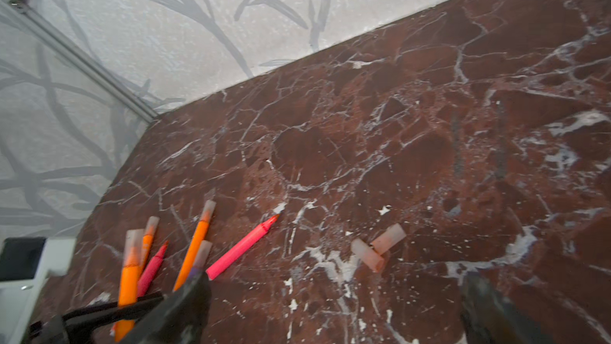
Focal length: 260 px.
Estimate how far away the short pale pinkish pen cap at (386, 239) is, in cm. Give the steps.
Physical size: about 3.7 cm
Endpoints: (374, 249), (402, 228)
Size in the image = sqrt((402 - 374)^2 + (249 - 228)^2) = 35 px
Depth = focal length * physical size / size in the image = 260 * 3.7 / 35 = 27.5 cm
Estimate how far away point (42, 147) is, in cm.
61.3
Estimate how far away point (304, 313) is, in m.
0.283
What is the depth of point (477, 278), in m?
0.086
